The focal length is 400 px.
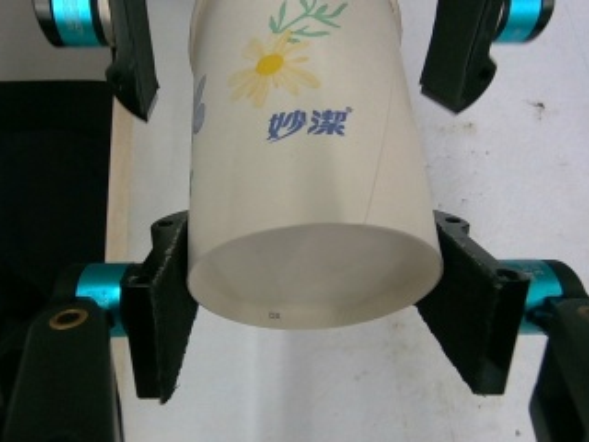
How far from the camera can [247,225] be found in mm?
63

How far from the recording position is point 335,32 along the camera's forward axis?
0.237 feet

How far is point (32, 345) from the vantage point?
5.4 cm

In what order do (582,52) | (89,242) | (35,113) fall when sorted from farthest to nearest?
(35,113), (89,242), (582,52)

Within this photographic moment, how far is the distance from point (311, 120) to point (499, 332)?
0.05 m

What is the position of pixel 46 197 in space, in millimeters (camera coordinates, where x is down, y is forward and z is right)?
(-22, 355, -231)

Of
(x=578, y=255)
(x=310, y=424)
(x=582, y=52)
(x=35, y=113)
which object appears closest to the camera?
(x=310, y=424)

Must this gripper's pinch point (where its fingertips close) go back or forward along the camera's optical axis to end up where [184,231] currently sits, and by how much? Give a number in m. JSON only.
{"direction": "back", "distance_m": 0.027}

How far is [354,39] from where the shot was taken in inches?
2.90

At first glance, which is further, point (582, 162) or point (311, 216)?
point (582, 162)

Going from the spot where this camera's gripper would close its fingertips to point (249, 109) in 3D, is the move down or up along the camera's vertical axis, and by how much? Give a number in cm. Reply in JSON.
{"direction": "up", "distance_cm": 2.6}

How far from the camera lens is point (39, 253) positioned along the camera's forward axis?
34.5 cm

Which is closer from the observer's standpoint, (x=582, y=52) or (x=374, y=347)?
(x=374, y=347)

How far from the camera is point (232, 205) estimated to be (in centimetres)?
6.5

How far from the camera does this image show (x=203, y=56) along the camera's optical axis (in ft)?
0.27

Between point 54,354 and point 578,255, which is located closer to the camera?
point 54,354

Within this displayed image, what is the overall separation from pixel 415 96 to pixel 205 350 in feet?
0.66

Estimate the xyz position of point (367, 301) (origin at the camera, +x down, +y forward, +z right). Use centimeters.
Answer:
(1.8, 9.0, 1.6)

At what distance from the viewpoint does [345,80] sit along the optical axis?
70 mm

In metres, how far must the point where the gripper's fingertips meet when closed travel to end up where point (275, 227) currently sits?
0.05

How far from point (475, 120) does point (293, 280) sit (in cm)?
22.9

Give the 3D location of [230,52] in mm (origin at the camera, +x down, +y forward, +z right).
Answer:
(-32, 75, -12)

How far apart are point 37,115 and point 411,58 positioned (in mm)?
410

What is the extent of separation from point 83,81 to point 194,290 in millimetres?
483

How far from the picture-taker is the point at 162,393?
74mm

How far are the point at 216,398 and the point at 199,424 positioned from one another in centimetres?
1.4

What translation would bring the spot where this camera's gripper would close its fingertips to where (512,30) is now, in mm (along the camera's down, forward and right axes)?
(-60, 4, 61)
